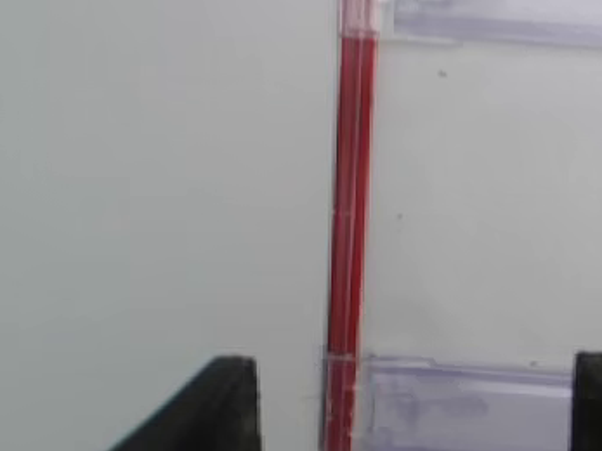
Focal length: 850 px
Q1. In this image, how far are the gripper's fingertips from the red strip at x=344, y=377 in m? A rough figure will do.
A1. 0.17 m, roughly.

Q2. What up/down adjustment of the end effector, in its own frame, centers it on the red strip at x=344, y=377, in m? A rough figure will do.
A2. Move the gripper 0.08 m down.

